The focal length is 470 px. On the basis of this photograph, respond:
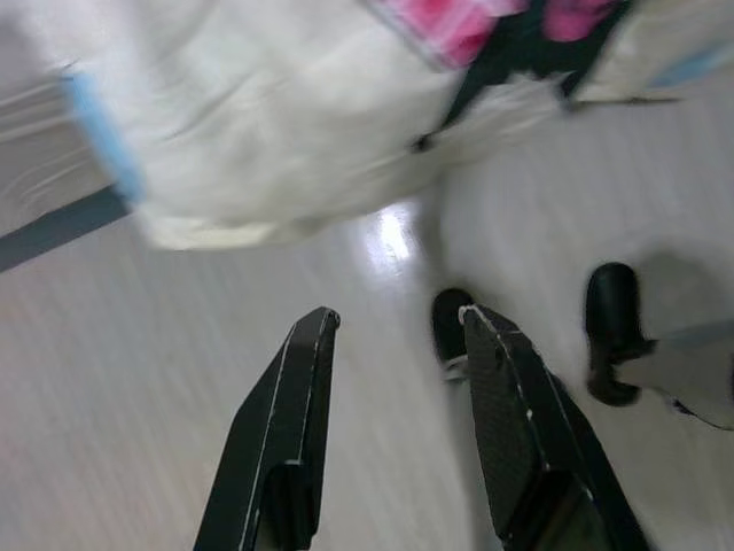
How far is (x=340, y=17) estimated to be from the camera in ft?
0.756

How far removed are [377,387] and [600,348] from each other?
0.306m

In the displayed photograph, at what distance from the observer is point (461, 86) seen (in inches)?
10.59

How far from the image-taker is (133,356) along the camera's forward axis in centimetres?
71.6

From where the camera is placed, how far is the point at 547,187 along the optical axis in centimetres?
61.3

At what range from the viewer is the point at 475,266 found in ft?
2.084

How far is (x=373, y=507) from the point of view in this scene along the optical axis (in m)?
0.692

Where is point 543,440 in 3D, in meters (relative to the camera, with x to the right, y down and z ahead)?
(0.026, 0.025, 0.070)

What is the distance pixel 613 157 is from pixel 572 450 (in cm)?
62.4

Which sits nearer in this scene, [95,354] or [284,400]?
[284,400]

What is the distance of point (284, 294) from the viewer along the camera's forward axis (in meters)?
0.671

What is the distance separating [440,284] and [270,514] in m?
0.584

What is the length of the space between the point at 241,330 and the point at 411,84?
51.3cm

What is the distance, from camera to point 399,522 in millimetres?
689

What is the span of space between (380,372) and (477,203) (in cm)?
27.2

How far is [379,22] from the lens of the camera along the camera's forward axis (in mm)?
233

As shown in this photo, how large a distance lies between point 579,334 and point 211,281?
522 millimetres

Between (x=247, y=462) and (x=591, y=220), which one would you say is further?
(x=591, y=220)

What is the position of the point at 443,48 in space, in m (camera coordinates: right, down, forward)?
(0.037, -0.118, 0.244)

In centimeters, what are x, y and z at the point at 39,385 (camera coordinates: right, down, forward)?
(-53.0, 17.7, 74.1)

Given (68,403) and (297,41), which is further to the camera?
(68,403)

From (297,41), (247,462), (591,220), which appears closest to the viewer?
(247,462)

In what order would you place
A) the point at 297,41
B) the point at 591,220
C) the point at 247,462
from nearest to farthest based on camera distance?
1. the point at 247,462
2. the point at 297,41
3. the point at 591,220
